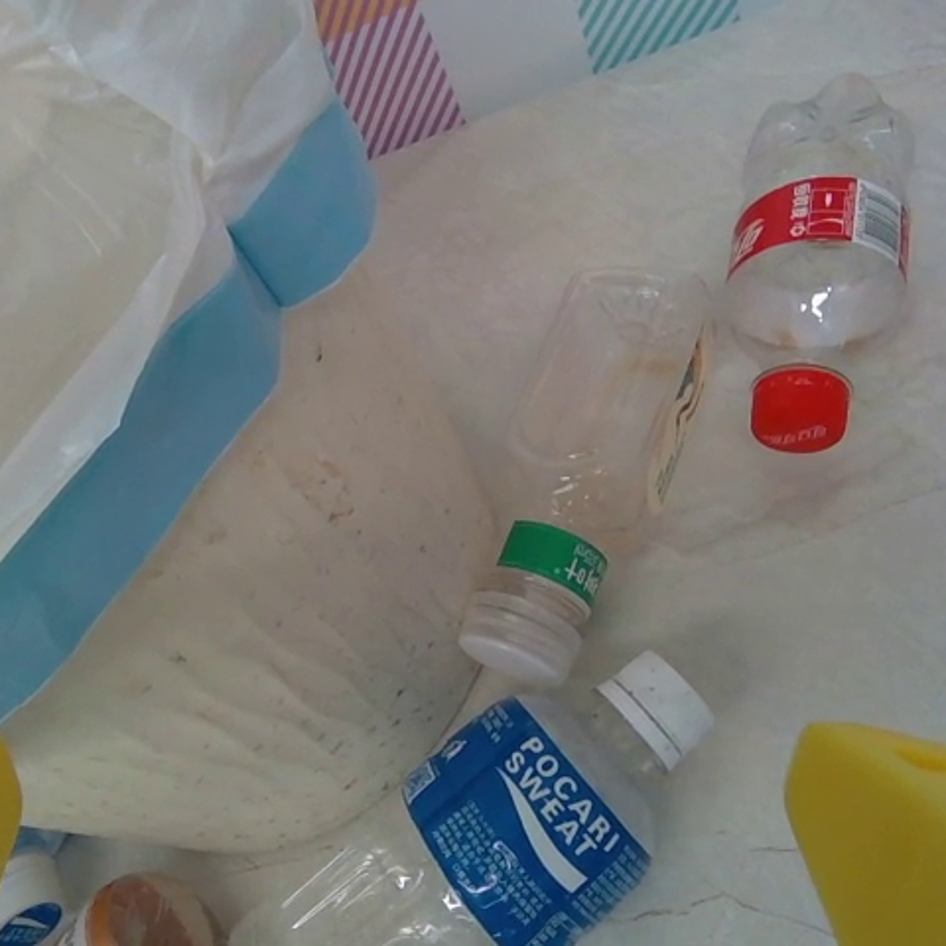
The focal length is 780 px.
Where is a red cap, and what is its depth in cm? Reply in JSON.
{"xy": [801, 405], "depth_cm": 26.2}
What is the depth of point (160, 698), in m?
0.181
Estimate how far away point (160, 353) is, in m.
0.126
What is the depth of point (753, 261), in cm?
28.5
